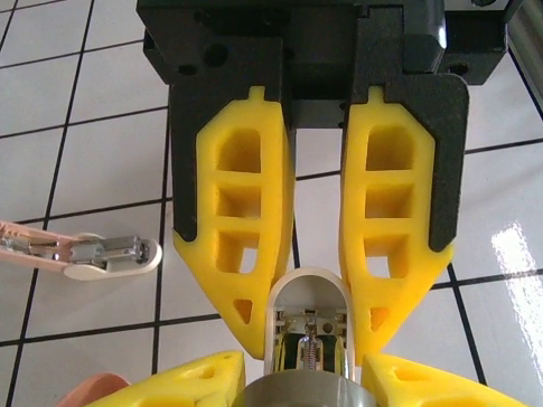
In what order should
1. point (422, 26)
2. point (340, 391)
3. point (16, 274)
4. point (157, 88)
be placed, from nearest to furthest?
point (340, 391)
point (422, 26)
point (16, 274)
point (157, 88)

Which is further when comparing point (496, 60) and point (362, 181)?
point (496, 60)

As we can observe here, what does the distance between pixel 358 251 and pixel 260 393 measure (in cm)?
4.3

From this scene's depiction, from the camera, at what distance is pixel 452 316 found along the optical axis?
0.269 m

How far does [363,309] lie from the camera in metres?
0.103

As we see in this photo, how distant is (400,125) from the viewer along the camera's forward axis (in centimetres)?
9.8

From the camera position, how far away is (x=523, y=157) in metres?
0.317

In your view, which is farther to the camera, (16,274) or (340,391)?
(16,274)

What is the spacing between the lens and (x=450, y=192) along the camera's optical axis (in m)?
0.098

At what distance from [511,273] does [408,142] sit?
0.728 ft

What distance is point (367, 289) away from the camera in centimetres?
10.2

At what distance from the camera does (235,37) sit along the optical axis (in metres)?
0.105

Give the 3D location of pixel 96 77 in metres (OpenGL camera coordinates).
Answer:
(-0.172, 0.124, -0.446)

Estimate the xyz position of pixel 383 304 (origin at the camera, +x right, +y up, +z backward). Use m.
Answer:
(0.026, -0.024, -0.102)

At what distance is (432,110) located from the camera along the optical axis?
9.7 centimetres

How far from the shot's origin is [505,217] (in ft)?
0.970

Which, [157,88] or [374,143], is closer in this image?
[374,143]

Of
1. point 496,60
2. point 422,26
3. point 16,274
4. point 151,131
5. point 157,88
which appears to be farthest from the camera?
point 157,88

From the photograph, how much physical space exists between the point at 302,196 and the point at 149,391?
0.267m

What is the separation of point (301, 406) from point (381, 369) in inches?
0.90

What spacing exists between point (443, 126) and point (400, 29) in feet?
0.077

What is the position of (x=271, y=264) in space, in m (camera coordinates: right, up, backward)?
(0.000, -0.015, -0.105)

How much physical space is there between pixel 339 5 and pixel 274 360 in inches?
3.13
